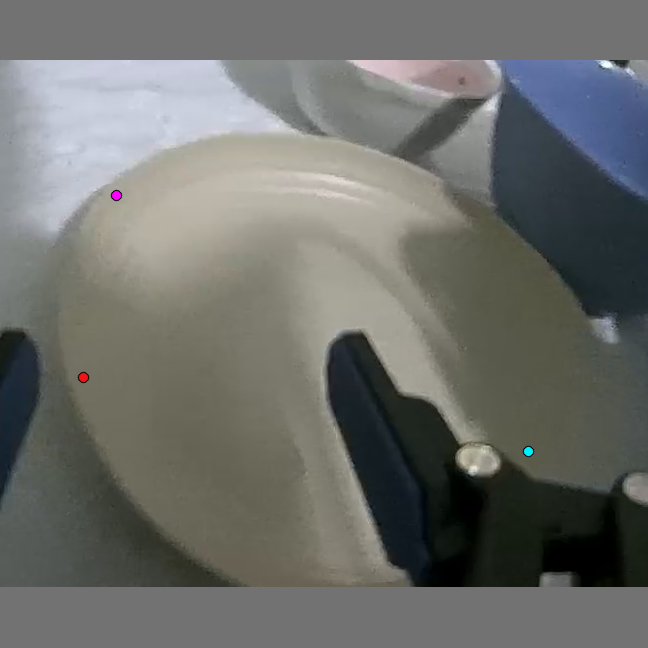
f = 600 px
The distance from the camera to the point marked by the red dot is 14.3 centimeters.
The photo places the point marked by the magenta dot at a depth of 18.3 centimeters.
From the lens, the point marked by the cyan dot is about 19.8 centimeters away.
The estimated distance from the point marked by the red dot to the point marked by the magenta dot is 7.0 centimeters.
